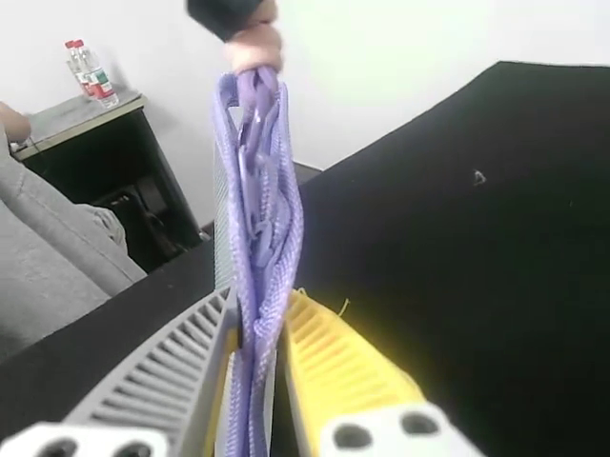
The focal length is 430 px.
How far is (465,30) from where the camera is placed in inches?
27.34

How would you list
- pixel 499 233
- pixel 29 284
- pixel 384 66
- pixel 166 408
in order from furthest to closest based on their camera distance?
pixel 384 66
pixel 29 284
pixel 499 233
pixel 166 408

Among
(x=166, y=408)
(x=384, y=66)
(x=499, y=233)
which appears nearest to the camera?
(x=166, y=408)

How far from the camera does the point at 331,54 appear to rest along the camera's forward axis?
0.96 m

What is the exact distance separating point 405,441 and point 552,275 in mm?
282

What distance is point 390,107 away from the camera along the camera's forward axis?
3.022 ft

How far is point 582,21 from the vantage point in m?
0.56

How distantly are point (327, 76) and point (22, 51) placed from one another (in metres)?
0.92

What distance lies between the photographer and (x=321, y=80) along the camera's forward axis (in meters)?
1.04

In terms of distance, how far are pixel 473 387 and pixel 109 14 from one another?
1406 mm

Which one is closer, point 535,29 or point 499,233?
point 499,233

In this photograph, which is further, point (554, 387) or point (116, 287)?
point (116, 287)

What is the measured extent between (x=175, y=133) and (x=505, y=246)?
1.32 meters

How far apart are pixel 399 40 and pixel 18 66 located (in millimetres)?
1121

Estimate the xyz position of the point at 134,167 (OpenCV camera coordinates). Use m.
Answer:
(-0.492, -0.171, 1.347)

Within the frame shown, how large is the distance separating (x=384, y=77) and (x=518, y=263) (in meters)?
0.65

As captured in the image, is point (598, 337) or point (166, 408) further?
point (598, 337)

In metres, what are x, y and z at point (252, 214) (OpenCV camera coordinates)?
(-0.012, -0.002, 0.121)

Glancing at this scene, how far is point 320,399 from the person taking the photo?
3.32 inches

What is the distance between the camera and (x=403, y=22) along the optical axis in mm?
773

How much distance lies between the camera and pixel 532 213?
36.0 centimetres

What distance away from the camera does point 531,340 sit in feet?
0.88

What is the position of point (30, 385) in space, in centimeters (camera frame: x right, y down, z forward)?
(-21.3, 13.2, 35.1)
